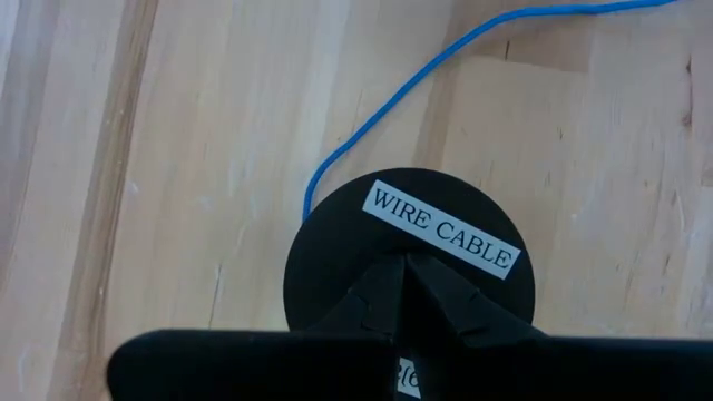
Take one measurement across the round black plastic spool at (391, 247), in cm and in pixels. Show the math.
Actual size: about 6.5 cm
Edge pixels: (289, 251), (523, 243)
Size in pixels = sqrt((523 - 289)^2 + (251 - 243)^2) = 234 px
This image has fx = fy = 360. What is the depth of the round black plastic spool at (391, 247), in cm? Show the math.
Depth = focal length * actual size / size in pixels = 360 * 6.5 / 234 = 10.0 cm
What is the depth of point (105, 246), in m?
0.14
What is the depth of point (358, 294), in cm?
7.3
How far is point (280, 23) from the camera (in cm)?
13.6
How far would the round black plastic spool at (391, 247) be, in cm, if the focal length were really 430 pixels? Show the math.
Depth = focal length * actual size / size in pixels = 430 * 6.5 / 234 = 11.9 cm
